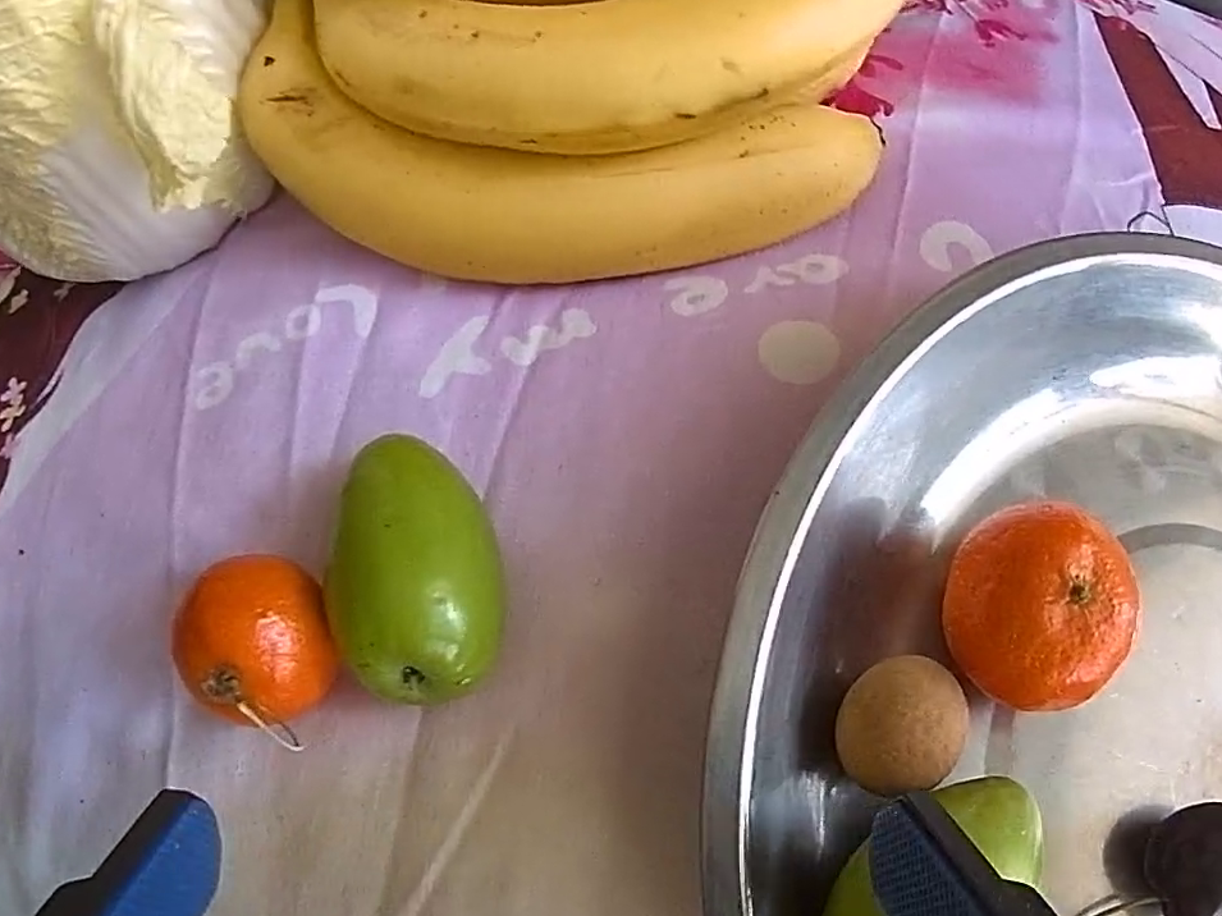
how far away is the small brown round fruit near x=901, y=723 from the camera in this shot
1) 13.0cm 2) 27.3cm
1) 13.0cm
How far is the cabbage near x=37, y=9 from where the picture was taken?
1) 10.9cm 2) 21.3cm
1) 10.9cm
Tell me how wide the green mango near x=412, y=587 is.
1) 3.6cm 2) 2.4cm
1) 3.6cm
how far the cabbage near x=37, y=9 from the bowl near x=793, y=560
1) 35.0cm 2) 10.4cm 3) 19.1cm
3) 19.1cm
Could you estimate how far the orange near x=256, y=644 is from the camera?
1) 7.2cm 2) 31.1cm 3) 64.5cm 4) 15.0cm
4) 15.0cm
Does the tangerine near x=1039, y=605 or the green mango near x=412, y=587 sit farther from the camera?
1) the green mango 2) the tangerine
1) the green mango
